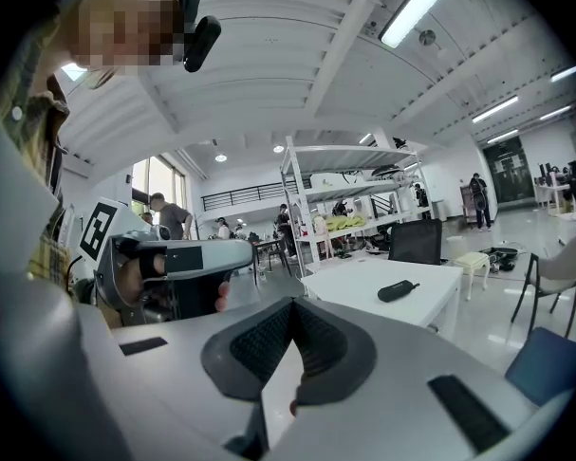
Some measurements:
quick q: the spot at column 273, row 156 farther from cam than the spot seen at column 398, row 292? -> yep
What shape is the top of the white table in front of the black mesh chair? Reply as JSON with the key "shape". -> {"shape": "rectangular"}
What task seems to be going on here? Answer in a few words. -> Someone handling hand-held grippers
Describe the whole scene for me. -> This is a wide, fisheye view of a bright indoor workspace with a white ceiling, tables, chairs and a tall white shelving unit. A gripper's dark jaws are in the foreground, with another gripper-like device carrying a black-and-white marker on the left. Several people are standing around in the background, and a small black object lies on the white table.
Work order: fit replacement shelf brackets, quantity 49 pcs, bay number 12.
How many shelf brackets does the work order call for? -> 49 pcs
